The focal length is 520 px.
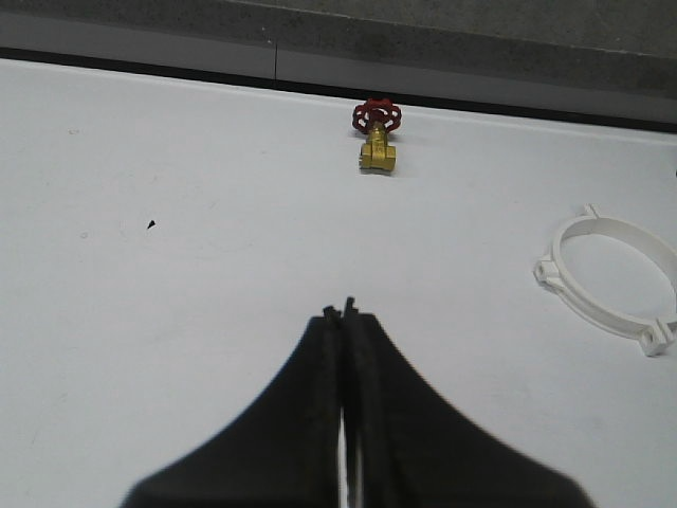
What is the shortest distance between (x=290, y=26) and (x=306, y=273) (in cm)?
28.1

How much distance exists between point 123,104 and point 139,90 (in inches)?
1.15

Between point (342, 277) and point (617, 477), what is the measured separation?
0.23 meters

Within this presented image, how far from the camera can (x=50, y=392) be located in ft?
1.09

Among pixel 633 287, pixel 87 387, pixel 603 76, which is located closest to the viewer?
pixel 87 387

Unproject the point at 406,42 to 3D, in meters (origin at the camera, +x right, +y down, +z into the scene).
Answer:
(0.073, -0.202, 0.562)

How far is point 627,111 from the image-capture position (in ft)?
2.05

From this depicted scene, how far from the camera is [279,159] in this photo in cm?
52.0

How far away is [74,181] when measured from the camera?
461mm

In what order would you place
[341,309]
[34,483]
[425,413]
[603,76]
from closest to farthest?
1. [425,413]
2. [34,483]
3. [341,309]
4. [603,76]

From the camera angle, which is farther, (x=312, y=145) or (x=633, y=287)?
(x=312, y=145)

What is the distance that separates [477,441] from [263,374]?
30.5 cm

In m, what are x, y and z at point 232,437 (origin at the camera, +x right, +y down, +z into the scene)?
(-0.015, 0.028, 0.071)

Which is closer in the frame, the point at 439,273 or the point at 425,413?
the point at 425,413

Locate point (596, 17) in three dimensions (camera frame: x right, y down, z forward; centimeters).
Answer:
(30.2, -25.0, 61.5)

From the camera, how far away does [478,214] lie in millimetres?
500

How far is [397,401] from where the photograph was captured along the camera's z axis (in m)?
0.08

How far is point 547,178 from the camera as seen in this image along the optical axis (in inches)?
21.73

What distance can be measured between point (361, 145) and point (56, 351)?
1.114 feet

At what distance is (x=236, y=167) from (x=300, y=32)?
0.17 metres

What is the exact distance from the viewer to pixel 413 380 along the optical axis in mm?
90

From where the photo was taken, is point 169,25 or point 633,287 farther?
point 169,25

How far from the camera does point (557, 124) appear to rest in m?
0.62
